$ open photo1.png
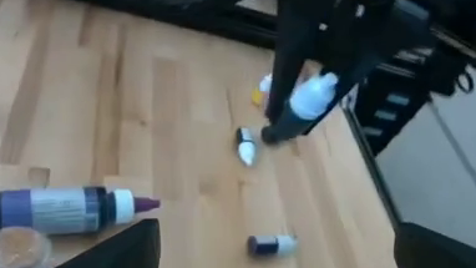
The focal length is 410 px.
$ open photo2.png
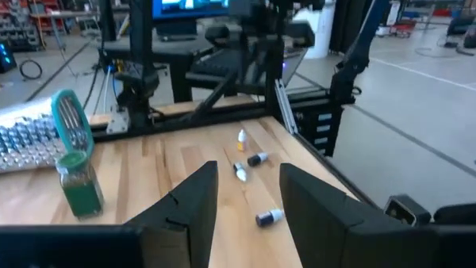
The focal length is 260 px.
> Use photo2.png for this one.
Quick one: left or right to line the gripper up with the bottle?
left
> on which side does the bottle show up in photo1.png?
left
